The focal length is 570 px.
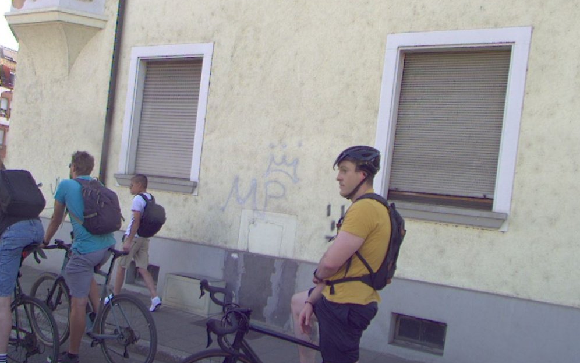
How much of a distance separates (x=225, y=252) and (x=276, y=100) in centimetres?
205

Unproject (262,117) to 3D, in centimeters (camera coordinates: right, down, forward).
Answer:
(-37, -82, 771)

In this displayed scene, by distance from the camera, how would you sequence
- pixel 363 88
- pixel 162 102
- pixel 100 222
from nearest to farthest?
pixel 100 222
pixel 363 88
pixel 162 102

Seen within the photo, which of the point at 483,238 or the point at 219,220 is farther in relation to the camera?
the point at 219,220

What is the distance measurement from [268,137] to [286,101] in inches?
20.2

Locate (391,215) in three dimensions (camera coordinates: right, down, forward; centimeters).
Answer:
(57, 19, 334)

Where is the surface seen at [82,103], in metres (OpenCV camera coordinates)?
(-3.40, -1.23, 9.19)

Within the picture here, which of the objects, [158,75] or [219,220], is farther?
[158,75]

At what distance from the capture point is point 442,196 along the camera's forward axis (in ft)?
22.4

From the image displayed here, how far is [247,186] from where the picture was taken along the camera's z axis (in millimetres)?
7704

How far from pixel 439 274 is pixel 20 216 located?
14.7ft

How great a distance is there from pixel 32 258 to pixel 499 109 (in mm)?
5052

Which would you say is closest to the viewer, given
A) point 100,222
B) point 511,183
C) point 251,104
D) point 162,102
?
point 100,222

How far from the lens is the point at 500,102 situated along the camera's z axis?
664cm

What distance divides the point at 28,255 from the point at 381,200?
8.82 ft

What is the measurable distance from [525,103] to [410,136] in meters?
1.24

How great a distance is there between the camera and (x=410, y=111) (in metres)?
7.05

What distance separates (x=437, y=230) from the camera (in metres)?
6.62

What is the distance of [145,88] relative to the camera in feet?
29.0

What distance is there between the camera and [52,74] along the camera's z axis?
9.56 meters

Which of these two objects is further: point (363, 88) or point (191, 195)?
point (191, 195)

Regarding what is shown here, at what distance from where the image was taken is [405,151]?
703cm

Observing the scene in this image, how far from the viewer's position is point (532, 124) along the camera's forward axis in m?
6.33
